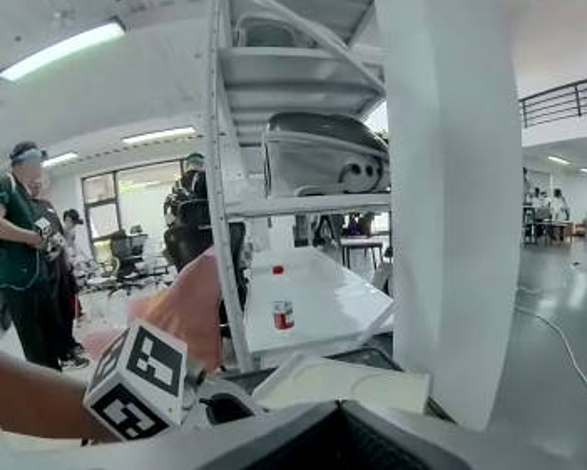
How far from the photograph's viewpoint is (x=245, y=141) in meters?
1.50

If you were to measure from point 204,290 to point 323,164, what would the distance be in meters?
0.81

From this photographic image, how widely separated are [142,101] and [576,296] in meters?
5.43

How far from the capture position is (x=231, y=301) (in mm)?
641

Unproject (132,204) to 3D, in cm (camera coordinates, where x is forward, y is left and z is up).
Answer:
(475.8, 311.0, 64.9)

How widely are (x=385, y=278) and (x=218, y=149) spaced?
3.351 feet

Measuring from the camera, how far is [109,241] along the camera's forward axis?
4.46 meters

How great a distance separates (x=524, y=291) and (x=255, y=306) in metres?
2.12

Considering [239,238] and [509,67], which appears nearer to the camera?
[509,67]

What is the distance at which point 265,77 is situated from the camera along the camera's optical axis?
0.83m

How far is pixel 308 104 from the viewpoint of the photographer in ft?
3.49

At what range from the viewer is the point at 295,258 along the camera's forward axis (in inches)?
82.07

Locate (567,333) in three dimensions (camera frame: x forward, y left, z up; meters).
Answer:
(0.870, -1.573, -0.516)

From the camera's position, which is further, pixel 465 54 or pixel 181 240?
pixel 181 240

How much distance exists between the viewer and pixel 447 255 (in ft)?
1.42

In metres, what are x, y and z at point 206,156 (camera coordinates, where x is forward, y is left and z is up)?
(0.615, 0.209, 0.189)

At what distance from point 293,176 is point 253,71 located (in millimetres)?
394

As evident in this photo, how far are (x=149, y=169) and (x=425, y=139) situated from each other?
5359mm

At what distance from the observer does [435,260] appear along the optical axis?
1.490ft

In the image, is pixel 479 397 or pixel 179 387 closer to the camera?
pixel 179 387

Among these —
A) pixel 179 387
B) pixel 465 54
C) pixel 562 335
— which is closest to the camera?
pixel 179 387

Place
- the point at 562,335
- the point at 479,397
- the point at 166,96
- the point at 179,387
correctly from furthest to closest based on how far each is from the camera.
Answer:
the point at 166,96 > the point at 562,335 > the point at 479,397 > the point at 179,387

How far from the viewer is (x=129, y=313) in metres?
1.47
